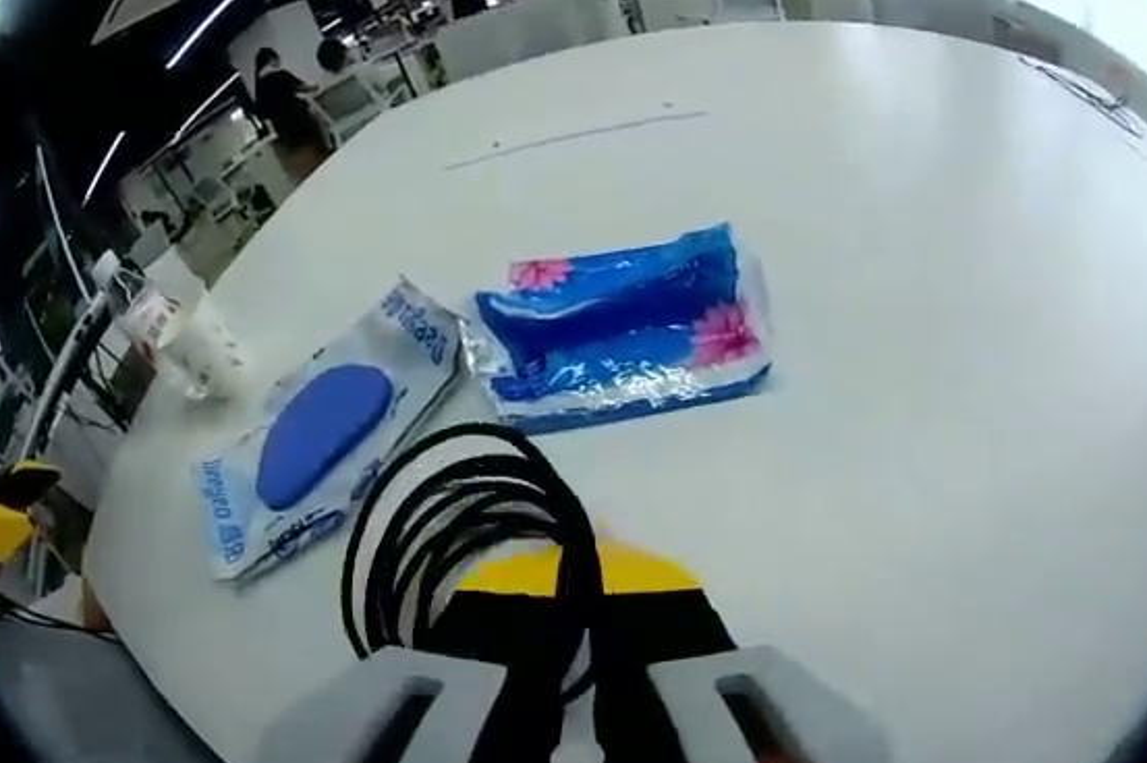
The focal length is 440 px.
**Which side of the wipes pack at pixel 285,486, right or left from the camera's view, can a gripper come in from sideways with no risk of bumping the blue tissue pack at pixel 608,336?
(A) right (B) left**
B

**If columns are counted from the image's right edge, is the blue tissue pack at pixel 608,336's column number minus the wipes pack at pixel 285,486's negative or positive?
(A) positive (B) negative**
B

